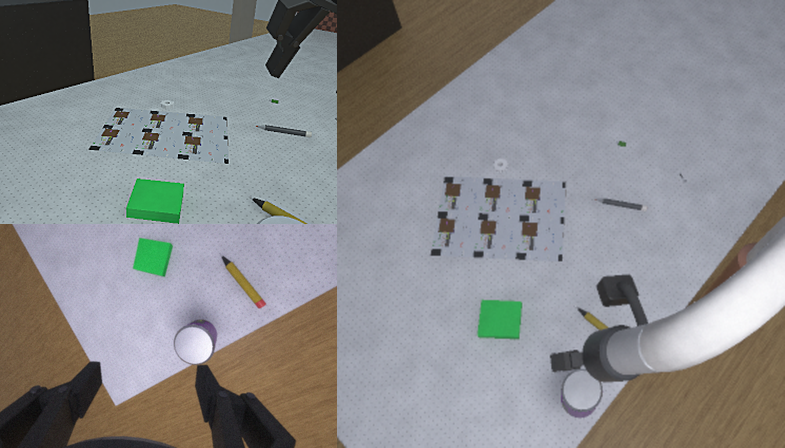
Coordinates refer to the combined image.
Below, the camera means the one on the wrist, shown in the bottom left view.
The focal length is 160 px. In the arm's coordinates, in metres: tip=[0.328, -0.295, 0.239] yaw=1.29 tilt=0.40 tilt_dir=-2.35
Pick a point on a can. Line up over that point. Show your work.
Can: pixel (196, 341)
Spot straight below the gripper: (191, 334)
Error right in the picture ≈ 0.009 m
Error up in the picture ≈ -0.013 m
Picture right, in the arm's axes = (cos(yaw), sin(yaw)) = (cos(1.29), sin(1.29)) = (0.277, 0.961)
Picture up, in the arm's axes = (-sin(yaw), cos(yaw)) = (-0.961, 0.277)
Move = error right × picture right + error up × picture up = 0.009 × (0.277, 0.961) + (-0.013) × (-0.961, 0.277) = (0.015, 0.005) m
New position = tip + move = (0.328, -0.295) + (0.015, 0.005) = (0.343, -0.290) m
Length of the move = √(0.015² + 0.005²) = 0.016 m
Lined up to begin with (within 0.02 m)? 0.016 < 0.02, so yes
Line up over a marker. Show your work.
Marker: pixel (244, 283)
Spot straight below the gripper: (191, 334)
Error right in the picture ≈ 0.086 m
Error up in the picture ≈ 0.099 m
Picture right, in the arm's axes = (cos(yaw), sin(yaw)) = (cos(1.29), sin(1.29)) = (0.277, 0.961)
Picture up, in the arm's axes = (-sin(yaw), cos(yaw)) = (-0.961, 0.277)
Move = error right × picture right + error up × picture up = 0.086 × (0.277, 0.961) + 0.099 × (-0.961, 0.277) = (-0.071, 0.110) m
New position = tip + move = (0.328, -0.295) + (-0.071, 0.110) = (0.257, -0.185) m
Length of the move = √((-0.071)² + 0.110²) = 0.131 m
Lined up to begin with (within 0.02 m)? 0.131 ≥ 0.02, so no
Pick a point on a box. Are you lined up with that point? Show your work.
Box: pixel (152, 256)
Spot straight below the gripper: (191, 334)
Error right in the picture ≈ -0.118 m
Error up in the picture ≈ 0.165 m
Picture right, in the arm's axes = (cos(yaw), sin(yaw)) = (cos(1.29), sin(1.29)) = (0.277, 0.961)
Picture up, in the arm's axes = (-sin(yaw), cos(yaw)) = (-0.961, 0.277)
Move = error right × picture right + error up × picture up = -0.118 × (0.277, 0.961) + 0.165 × (-0.961, 0.277) = (-0.191, -0.068) m
New position = tip + move = (0.328, -0.295) + (-0.191, -0.068) = (0.137, -0.363) m
Length of the move = √((-0.191)² + (-0.068)²) = 0.203 m
Lined up (within 0.02 m)? 0.203 ≥ 0.02, so no
